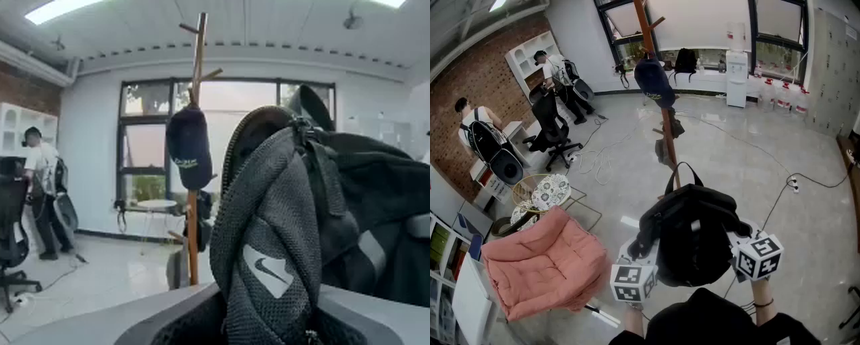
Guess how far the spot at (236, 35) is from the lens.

2.40 meters

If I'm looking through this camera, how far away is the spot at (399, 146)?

1.99 meters

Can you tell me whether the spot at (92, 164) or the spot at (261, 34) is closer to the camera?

the spot at (261, 34)

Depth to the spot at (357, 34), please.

1.87 meters

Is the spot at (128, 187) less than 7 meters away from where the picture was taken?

yes

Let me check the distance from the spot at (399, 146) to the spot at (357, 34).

1.57 meters

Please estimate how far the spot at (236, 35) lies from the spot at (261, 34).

0.32 meters

